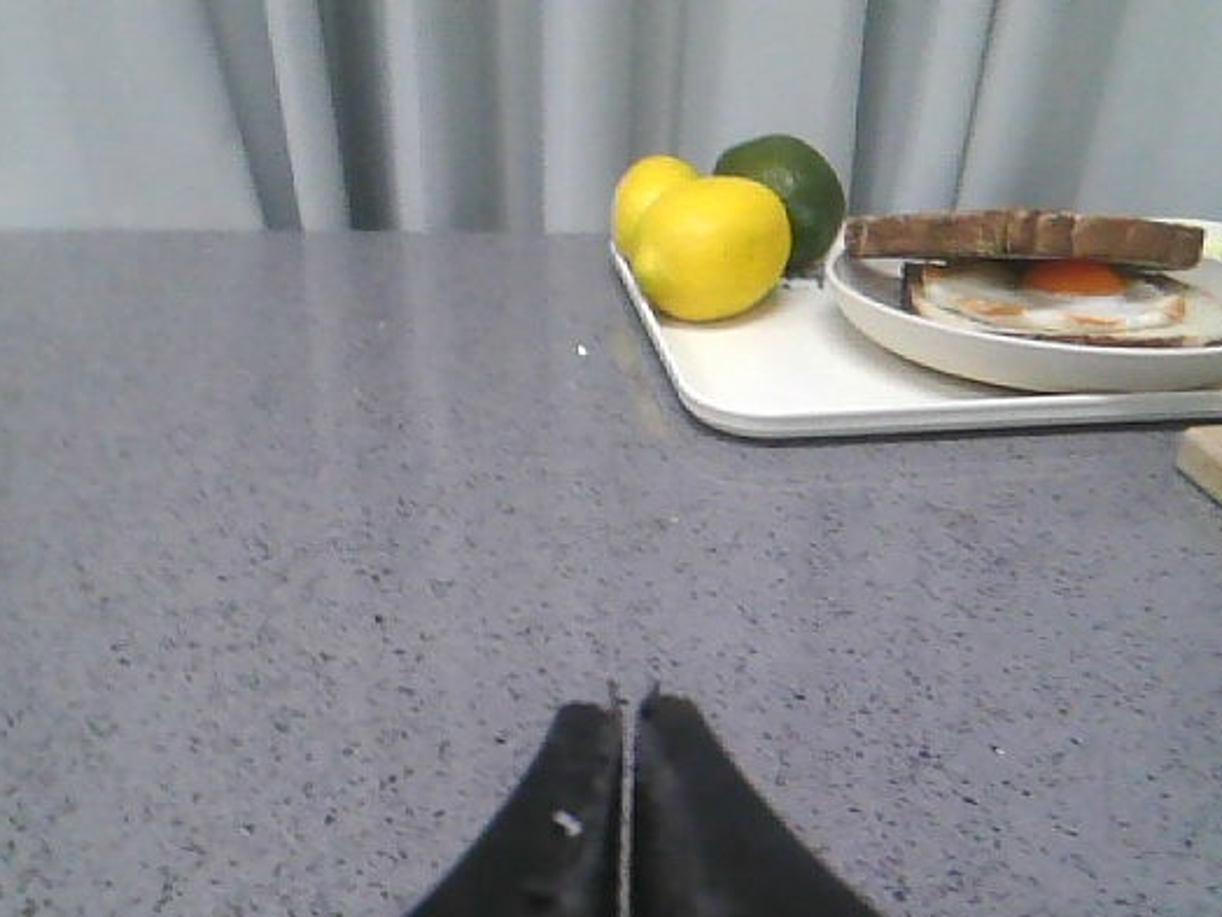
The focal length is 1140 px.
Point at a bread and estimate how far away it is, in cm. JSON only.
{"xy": [945, 234], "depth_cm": 48.4}
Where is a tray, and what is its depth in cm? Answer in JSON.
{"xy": [787, 372], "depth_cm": 48.8}
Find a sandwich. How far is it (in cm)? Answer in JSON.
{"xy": [1020, 274], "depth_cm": 50.5}
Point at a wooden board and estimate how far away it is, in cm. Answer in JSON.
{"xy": [1211, 453], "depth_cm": 39.3}
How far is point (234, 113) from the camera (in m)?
0.66
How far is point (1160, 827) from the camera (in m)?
0.25
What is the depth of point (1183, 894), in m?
0.23
